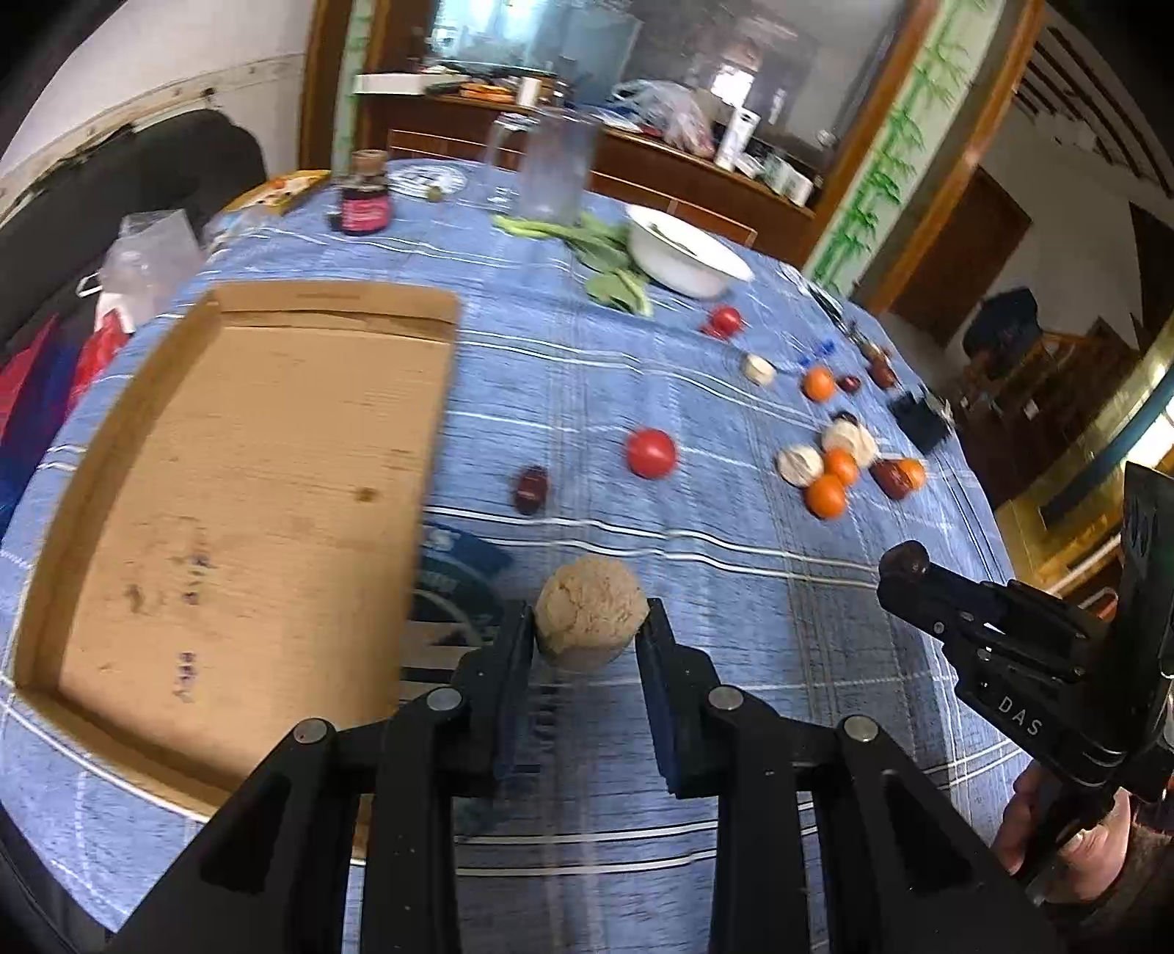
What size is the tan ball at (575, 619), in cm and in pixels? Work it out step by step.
True size ≈ 2.7 cm
Opposite edges: (539, 638), (639, 586)
Apparent size = √((639 − 539)² + (638 − 586)²) = 113 px
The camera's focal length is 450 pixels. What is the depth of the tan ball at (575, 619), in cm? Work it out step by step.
Distance from the camera = focal length × true size ÷ apparent size = 450 × 2.7 ÷ 113 = 10.8 cm
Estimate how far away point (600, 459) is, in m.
0.265
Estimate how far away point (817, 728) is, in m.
0.069
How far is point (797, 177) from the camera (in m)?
0.727
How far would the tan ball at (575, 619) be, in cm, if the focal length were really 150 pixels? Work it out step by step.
Distance from the camera = focal length × true size ÷ apparent size = 150 × 2.7 ÷ 113 = 3.6 cm
